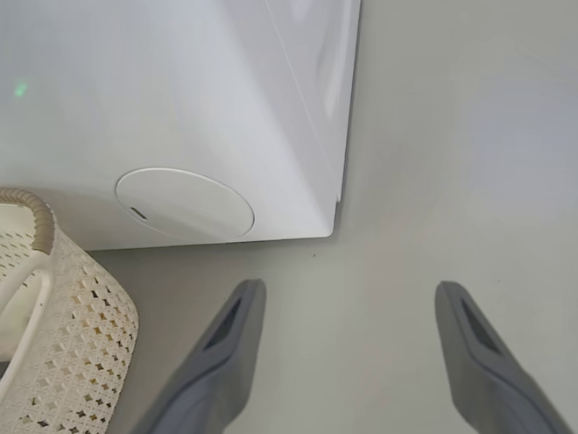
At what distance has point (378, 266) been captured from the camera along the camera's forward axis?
0.35 m

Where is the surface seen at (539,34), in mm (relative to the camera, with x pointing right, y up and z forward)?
(269, 197, 429)

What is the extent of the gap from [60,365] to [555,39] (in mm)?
535

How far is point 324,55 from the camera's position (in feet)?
1.18

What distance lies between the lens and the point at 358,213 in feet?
1.26

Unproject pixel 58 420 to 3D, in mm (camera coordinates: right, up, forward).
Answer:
(-157, -139, 303)

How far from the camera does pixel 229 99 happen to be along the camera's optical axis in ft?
0.79

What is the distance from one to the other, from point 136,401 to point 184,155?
211 millimetres

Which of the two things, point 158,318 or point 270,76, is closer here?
point 270,76

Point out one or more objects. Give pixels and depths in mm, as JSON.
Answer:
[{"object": "white washing machine", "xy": [126, 83], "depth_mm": 241}]

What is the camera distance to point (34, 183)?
0.34m

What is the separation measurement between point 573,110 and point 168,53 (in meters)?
0.35

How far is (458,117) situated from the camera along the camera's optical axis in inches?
15.99

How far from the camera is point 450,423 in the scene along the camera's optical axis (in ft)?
0.88

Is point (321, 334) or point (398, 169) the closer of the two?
point (321, 334)

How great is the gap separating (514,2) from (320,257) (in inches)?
15.07

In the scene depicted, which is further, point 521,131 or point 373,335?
point 521,131

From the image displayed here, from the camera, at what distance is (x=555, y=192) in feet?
1.08
